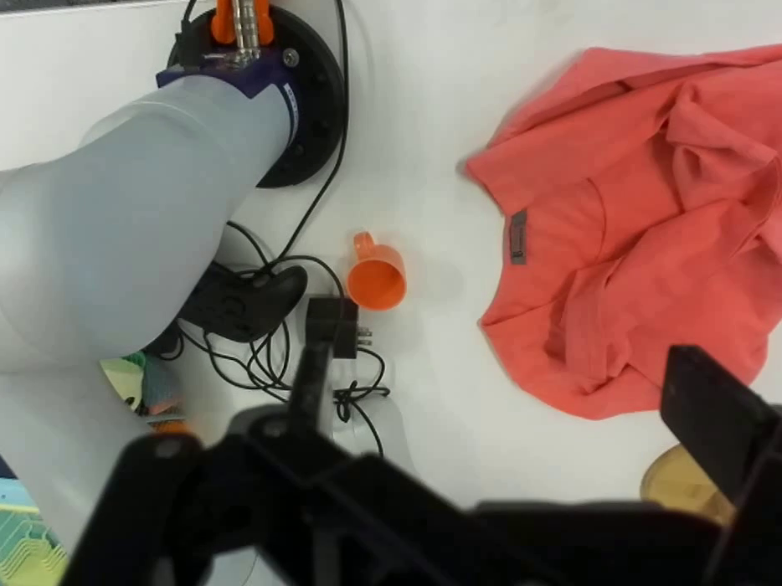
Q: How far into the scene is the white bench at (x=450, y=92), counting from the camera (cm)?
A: 52.6 centimeters
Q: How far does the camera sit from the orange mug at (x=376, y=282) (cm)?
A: 60.6 centimeters
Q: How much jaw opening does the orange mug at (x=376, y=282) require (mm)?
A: 54 millimeters
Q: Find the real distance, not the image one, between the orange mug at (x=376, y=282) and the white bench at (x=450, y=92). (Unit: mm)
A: 192 millimeters
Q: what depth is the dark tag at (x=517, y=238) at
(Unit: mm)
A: 578 millimeters
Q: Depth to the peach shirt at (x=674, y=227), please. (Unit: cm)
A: 52.6 centimeters
